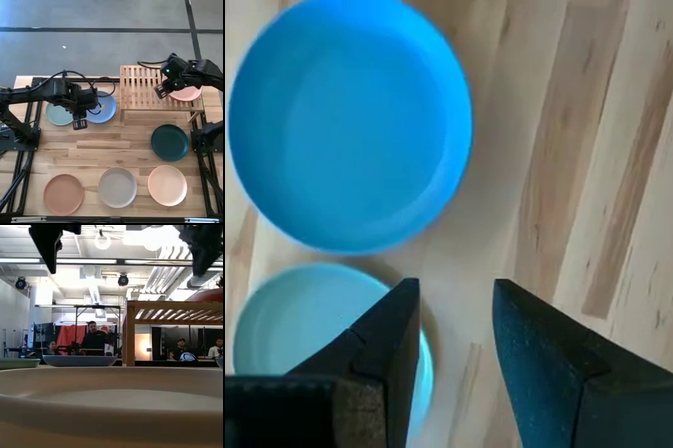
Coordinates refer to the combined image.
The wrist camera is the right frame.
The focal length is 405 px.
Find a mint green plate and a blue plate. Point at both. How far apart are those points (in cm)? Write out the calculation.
Mint green plate: pixel (311, 329), depth ≈ 36.9 cm
Blue plate: pixel (349, 124), depth ≈ 33.6 cm
Offset in the image plane ≈ 18.3 cm
Depth offset = 36.9 - 33.6 = 3.3 cm
Straight-line distance = √(offset in the image plane² + depth offset²) = √(18.3² + 3.3²) = 18.6 cm
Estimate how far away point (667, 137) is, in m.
0.30
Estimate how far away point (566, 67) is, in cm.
30.4
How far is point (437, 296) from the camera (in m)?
0.34
